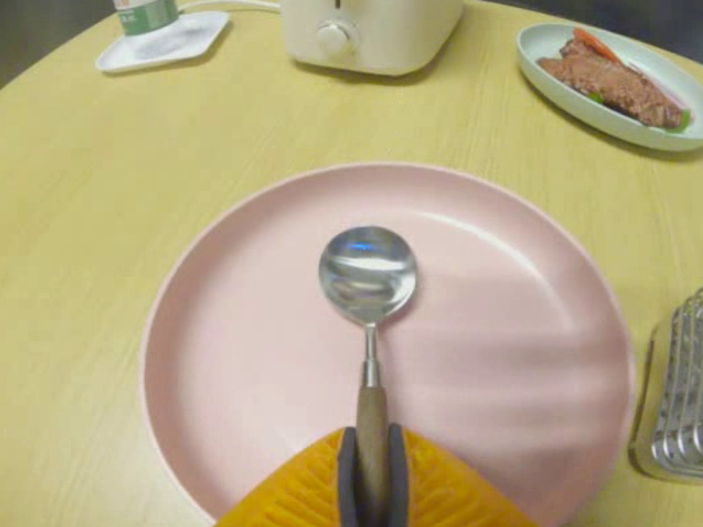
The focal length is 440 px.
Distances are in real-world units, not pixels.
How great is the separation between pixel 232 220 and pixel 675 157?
33.5 cm

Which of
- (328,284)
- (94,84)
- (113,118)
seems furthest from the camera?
(94,84)

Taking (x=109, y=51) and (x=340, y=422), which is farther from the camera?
(x=109, y=51)

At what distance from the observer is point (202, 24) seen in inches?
16.70

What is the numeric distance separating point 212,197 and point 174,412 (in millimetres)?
154

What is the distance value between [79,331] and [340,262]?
0.157 meters

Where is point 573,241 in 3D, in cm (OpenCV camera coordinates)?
(10.8, -1.2, 19.4)

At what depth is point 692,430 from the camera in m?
0.121

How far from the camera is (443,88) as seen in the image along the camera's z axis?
323 mm

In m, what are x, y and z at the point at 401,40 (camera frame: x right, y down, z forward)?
(0.035, -0.193, 0.290)

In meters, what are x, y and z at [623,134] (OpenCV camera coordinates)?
(0.198, -0.110, 0.265)

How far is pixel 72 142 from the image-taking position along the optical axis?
31.4 cm

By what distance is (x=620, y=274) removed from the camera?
216 mm

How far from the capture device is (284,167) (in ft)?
0.896

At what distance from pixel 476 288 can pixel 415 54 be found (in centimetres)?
22.7

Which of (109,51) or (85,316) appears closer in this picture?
(85,316)

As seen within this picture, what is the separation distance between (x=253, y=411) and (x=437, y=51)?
34.8 cm

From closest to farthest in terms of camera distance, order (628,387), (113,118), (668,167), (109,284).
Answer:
(628,387)
(109,284)
(668,167)
(113,118)

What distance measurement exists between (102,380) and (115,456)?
47 millimetres

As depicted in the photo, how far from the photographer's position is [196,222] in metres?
0.250

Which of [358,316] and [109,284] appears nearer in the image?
[358,316]

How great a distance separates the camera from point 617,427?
0.141 m

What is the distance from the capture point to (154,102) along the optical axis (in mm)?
333
